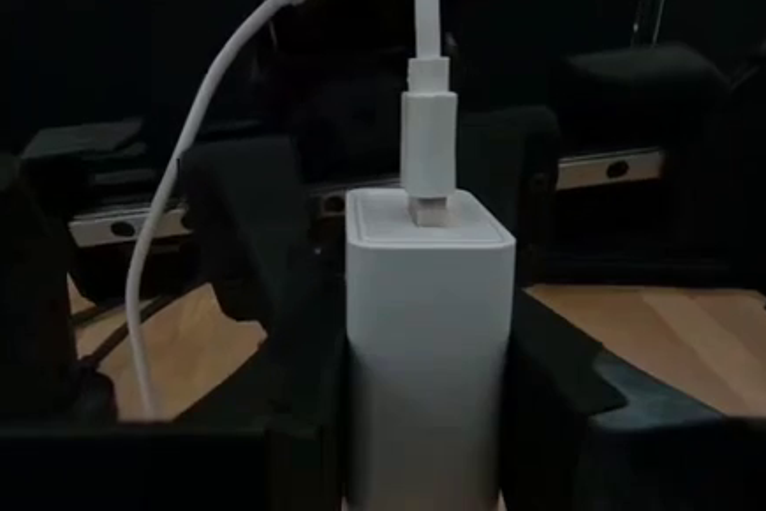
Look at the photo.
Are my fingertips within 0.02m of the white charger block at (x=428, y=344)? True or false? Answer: false
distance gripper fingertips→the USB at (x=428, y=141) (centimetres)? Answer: The USB at (x=428, y=141) is 3.8cm away.
